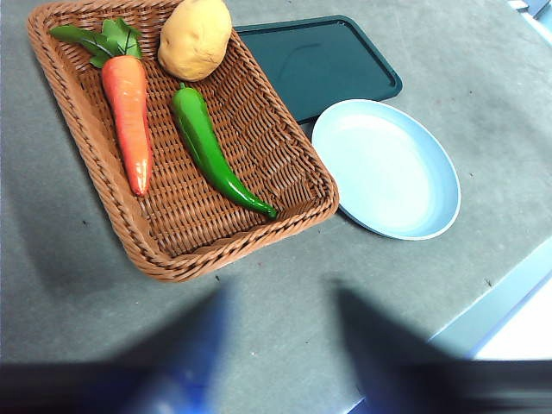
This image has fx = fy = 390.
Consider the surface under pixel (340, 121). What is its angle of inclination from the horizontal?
44 degrees
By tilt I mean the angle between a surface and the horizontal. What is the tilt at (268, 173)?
51 degrees
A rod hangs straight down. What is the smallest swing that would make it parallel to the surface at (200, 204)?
89 degrees
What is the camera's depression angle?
55 degrees
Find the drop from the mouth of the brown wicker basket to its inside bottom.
5.4 centimetres
